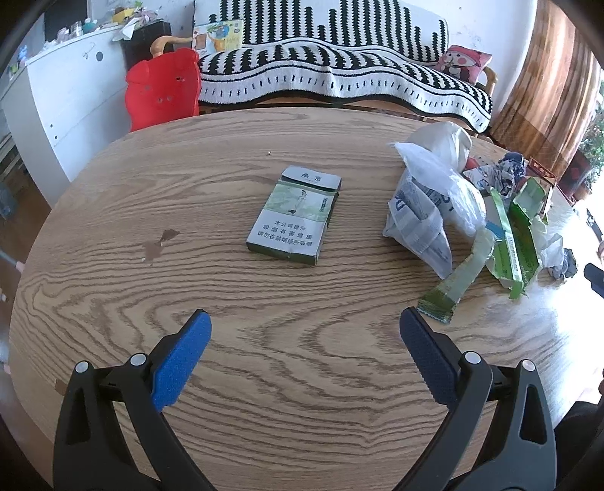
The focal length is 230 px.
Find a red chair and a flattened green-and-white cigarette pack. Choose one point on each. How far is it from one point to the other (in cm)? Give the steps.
Red chair: at (164, 89), depth: about 60.1 cm
Flattened green-and-white cigarette pack: at (296, 215), depth: about 18.5 cm
Difference in the image plane: about 75.0 cm
Depth difference = 60.1 - 18.5 = 41.6 cm
Total distance = sqrt(difference in the image plane^2 + depth difference^2) = sqrt(75.0^2 + 41.6^2) = 85.8 cm
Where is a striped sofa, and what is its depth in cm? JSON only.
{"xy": [340, 68], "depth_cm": 67.8}
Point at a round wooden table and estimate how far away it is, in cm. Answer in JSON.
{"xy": [264, 397], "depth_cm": 11.8}
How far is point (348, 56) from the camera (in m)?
0.684
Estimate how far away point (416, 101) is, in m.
0.750
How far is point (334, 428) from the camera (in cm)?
10.7
